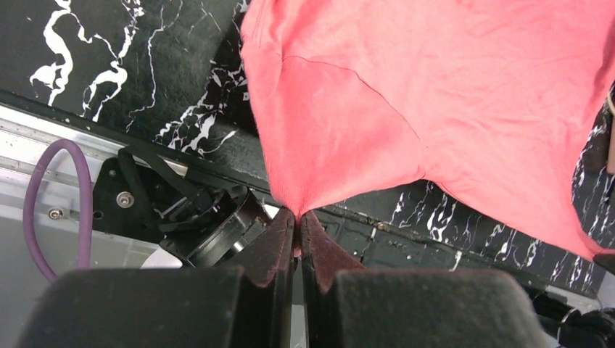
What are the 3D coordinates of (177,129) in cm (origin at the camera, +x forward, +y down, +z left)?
(29.7, -4.5, 11.8)

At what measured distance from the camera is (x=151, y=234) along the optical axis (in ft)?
0.996

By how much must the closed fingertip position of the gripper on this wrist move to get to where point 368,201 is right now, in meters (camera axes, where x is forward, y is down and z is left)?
(0.244, 0.013, -0.085)

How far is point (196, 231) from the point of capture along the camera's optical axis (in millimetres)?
207

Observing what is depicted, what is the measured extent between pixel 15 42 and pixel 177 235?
0.200 metres

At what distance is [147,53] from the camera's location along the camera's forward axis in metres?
0.276

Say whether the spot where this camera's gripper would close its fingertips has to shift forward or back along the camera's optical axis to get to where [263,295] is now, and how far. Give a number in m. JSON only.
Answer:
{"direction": "back", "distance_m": 0.106}

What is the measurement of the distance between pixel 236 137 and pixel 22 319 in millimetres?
251

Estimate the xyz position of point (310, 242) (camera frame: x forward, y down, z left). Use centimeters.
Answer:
(10.0, 2.1, -0.3)

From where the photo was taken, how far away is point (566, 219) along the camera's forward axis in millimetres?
473

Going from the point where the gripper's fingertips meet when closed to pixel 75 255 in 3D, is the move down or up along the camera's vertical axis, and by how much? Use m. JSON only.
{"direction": "down", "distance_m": 0.054}

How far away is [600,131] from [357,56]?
53.9 cm

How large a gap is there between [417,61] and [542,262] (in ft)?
1.520

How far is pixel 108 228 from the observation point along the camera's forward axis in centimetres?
28.6

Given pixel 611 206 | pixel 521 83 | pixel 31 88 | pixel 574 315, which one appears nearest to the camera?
pixel 31 88

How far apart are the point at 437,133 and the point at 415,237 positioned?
0.147 metres

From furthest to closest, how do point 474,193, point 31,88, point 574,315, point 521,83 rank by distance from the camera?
point 574,315 → point 521,83 → point 474,193 → point 31,88

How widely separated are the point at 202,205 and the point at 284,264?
5.22 inches

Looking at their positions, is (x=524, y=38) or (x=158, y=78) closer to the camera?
(x=158, y=78)

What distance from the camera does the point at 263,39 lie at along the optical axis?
10.41 inches

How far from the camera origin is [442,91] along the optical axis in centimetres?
38.9

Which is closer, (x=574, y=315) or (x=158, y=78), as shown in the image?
(x=158, y=78)

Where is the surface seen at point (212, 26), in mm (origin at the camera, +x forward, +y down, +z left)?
(292, -142, 84)

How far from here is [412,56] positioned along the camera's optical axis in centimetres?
36.1

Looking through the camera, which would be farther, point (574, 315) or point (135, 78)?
point (574, 315)

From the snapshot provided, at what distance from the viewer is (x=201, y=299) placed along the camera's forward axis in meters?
0.032

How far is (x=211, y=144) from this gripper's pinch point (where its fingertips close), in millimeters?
191
